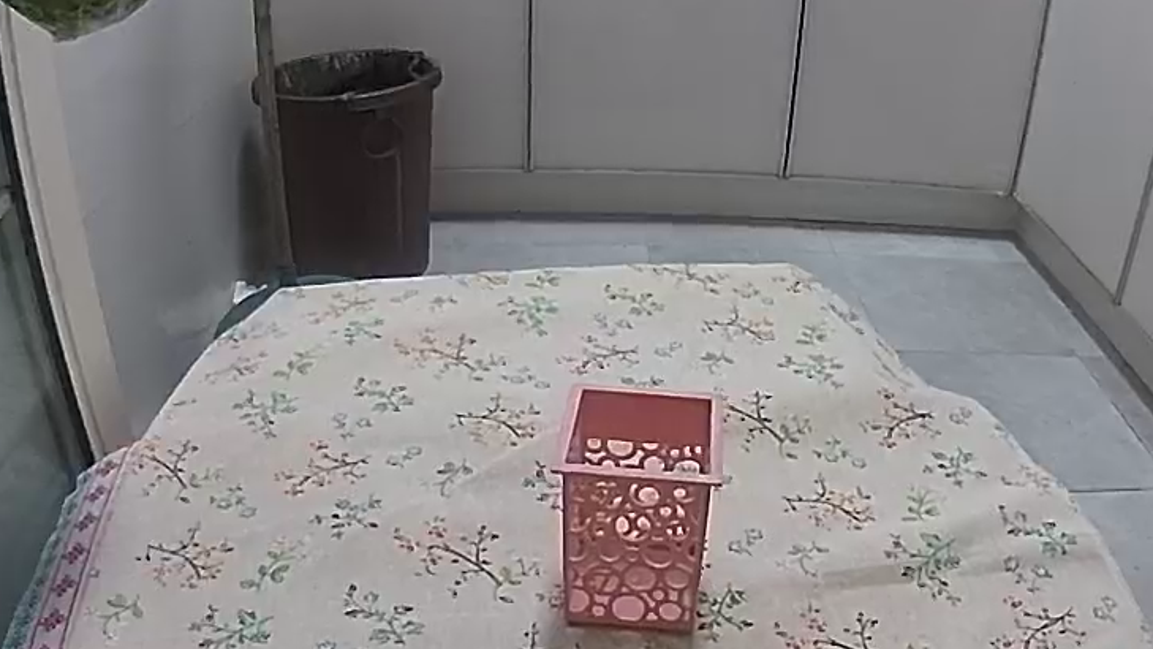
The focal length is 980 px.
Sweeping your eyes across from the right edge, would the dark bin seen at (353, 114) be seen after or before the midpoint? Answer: after
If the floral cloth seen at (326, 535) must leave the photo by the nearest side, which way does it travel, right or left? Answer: left
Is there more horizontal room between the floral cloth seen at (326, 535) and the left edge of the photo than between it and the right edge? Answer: no
